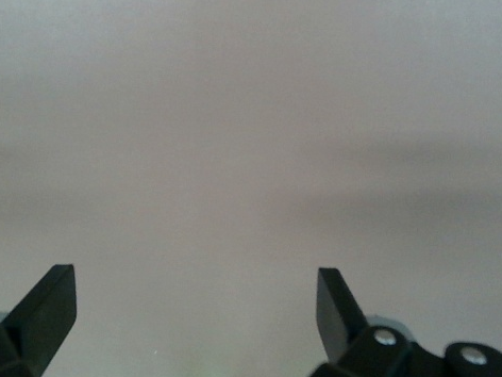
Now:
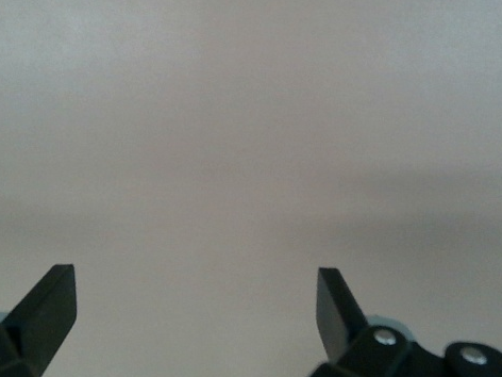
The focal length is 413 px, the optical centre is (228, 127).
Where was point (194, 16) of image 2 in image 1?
out of view
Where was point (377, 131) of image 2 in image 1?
[374, 78]
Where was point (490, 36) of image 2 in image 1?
out of view
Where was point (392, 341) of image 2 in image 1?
on the gripper
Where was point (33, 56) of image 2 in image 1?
[22, 2]
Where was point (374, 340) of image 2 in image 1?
on the gripper
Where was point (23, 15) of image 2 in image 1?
out of view
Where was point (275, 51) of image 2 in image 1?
out of view
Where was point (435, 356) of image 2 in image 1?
on the gripper
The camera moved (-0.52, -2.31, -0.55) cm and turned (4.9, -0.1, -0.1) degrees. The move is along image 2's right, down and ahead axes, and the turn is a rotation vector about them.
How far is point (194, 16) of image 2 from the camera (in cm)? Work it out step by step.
In image 1: out of view, so can't triangulate
Depth by eye ≈ 53.6 cm
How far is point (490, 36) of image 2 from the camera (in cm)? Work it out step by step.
In image 1: out of view, so can't triangulate
Depth by eye ≈ 52.4 cm
